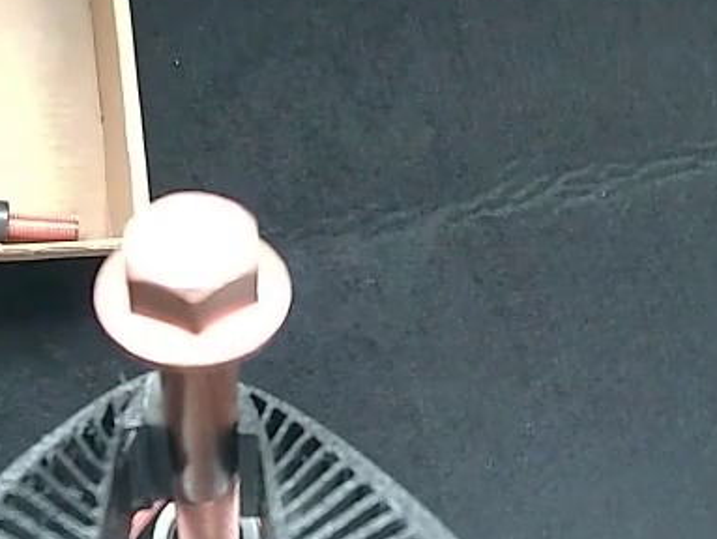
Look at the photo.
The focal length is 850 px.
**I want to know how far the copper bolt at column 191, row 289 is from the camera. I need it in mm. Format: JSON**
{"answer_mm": 91}

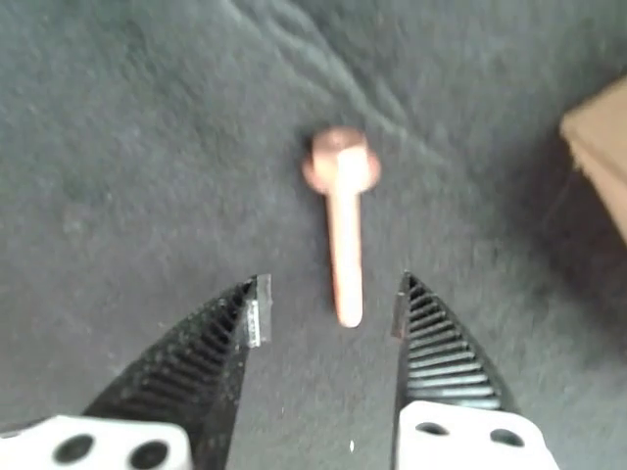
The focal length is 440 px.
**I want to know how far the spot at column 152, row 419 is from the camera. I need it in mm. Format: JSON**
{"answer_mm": 83}

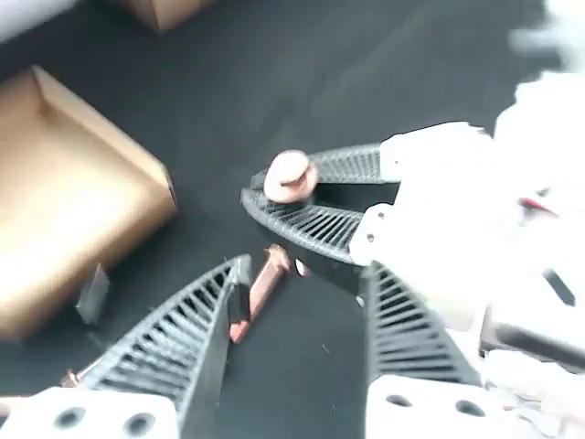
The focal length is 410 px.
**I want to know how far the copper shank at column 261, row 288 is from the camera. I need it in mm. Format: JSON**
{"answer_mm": 334}

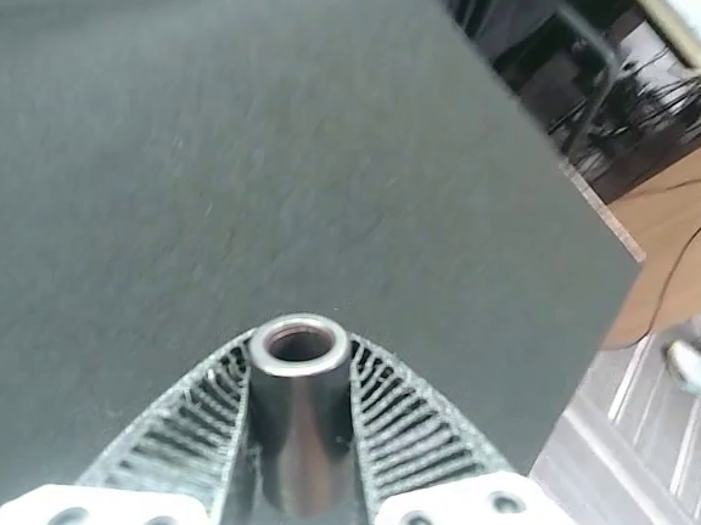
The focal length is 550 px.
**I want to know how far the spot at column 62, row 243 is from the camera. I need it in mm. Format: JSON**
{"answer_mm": 201}

